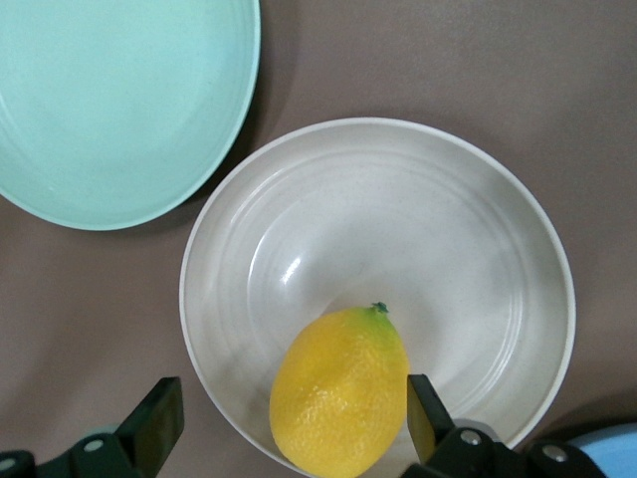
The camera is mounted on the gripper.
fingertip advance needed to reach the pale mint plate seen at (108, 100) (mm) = 73
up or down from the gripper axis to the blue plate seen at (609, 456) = down
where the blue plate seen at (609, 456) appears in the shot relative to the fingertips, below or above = below
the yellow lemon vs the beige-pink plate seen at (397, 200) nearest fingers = yellow lemon
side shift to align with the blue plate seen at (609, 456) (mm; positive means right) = +147
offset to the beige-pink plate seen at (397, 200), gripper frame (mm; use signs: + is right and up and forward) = +50, +76, +38
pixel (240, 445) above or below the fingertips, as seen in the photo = below
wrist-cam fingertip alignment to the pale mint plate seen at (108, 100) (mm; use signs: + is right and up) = -111, +133
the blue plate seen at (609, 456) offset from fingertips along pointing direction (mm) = 11
